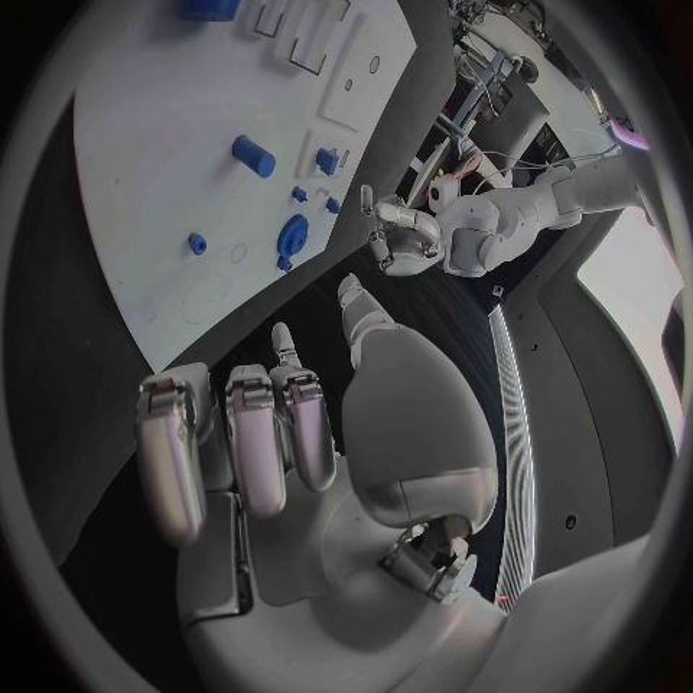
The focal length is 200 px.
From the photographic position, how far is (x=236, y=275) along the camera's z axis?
22.9cm

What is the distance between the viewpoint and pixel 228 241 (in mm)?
175

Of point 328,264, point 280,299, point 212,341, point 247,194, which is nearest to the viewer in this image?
point 247,194

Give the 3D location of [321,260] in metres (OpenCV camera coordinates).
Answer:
(-0.051, -0.178, 0.480)

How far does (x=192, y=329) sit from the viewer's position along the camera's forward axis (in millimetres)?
208

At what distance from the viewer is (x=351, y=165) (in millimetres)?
286

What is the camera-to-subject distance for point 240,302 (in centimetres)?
27.7

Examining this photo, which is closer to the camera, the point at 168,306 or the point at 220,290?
the point at 168,306

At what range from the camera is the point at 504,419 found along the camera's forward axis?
1253 millimetres

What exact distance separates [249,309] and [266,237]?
0.12 metres

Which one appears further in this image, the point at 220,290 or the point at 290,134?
the point at 220,290

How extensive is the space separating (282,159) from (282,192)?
0.131 ft

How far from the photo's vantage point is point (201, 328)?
221mm

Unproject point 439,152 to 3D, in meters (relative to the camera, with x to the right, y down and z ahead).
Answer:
(0.791, -1.254, 1.142)

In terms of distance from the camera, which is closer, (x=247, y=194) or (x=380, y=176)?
(x=247, y=194)

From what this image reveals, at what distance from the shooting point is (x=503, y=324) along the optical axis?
202.6 centimetres

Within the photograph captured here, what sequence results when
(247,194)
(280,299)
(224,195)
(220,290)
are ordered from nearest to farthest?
(224,195) → (247,194) → (220,290) → (280,299)

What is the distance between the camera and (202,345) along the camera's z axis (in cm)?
25.2

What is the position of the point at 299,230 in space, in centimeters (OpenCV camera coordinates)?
(-6.3, -14.2, 27.0)

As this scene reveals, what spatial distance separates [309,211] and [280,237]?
67mm

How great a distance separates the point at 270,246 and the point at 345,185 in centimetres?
18.4

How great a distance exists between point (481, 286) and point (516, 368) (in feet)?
4.50

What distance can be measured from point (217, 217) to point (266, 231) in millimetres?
95
